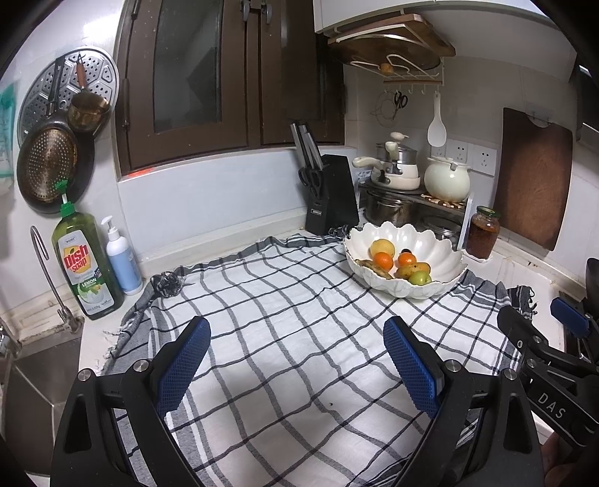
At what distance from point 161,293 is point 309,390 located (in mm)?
363

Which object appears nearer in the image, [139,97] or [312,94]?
[139,97]

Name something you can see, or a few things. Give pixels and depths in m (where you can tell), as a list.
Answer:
- checked cloth (284, 337): 0.353 m
- knife block (331, 194): 0.627 m
- white scalloped bowl (441, 258): 0.494 m
- sink (33, 359)
- jar (483, 238): 0.510 m
- pump bottle (121, 258): 0.393 m

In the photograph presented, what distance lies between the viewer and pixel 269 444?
196mm

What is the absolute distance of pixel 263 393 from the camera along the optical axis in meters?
0.26

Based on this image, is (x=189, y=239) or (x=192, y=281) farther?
(x=189, y=239)

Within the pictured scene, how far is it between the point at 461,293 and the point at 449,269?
0.229ft

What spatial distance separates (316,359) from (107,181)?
559 mm

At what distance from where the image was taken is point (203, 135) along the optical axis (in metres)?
0.53

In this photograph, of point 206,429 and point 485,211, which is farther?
point 485,211

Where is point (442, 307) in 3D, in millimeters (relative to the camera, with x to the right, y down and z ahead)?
(292, 106, 388)

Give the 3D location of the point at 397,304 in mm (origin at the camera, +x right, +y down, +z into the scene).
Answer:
(195, 97, 410)

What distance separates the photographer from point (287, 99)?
2.055ft

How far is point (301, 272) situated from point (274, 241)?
0.521 ft

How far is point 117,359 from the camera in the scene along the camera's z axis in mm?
276

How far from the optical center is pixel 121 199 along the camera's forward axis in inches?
16.09

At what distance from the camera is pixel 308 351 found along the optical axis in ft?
1.08

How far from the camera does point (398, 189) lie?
676 mm
